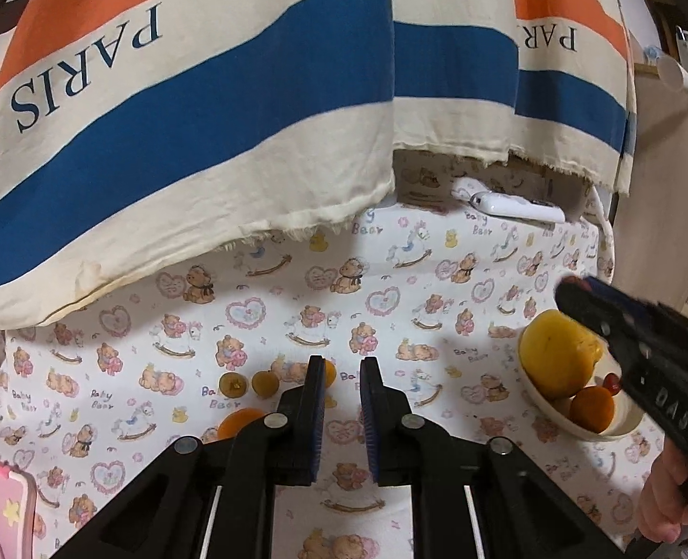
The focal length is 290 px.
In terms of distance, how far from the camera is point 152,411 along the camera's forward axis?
19.8 cm

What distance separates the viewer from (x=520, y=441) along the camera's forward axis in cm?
19.1

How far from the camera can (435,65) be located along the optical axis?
16.5 cm

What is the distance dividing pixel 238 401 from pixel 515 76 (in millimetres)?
361

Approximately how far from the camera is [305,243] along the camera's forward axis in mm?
232

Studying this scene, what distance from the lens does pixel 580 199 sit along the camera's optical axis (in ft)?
1.094

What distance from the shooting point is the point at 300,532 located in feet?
0.430

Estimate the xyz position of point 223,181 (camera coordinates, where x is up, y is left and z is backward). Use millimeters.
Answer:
(53, 65, -143)

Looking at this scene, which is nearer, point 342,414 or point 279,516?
point 279,516

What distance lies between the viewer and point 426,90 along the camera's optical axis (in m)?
0.179

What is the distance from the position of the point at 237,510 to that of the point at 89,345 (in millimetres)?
274

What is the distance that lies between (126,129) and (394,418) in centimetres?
19.5

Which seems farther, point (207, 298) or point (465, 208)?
point (465, 208)

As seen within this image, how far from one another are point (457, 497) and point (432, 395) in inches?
8.48

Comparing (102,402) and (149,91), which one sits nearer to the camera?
(149,91)

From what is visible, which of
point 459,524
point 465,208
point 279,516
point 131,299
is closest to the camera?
point 459,524

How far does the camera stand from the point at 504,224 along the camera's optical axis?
0.941 ft

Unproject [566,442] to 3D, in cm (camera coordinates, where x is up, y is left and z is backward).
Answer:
(-14.7, -20.6, -17.9)

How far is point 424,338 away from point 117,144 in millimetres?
324

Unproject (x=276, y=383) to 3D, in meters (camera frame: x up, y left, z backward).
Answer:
(-0.090, 0.058, -0.237)

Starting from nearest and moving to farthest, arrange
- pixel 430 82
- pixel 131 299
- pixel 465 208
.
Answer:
pixel 430 82, pixel 131 299, pixel 465 208

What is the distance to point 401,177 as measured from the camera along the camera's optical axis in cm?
34.1

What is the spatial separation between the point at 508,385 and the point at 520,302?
0.148 m
